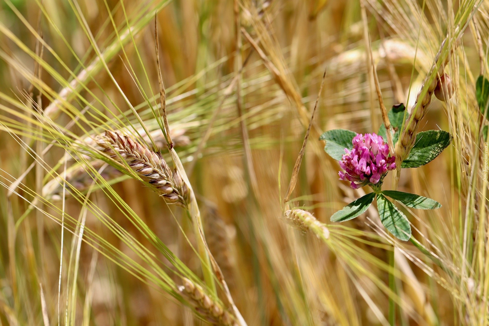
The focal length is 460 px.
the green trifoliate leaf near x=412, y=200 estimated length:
3 centimetres
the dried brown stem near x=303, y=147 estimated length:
6 centimetres
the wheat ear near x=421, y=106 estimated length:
6 centimetres
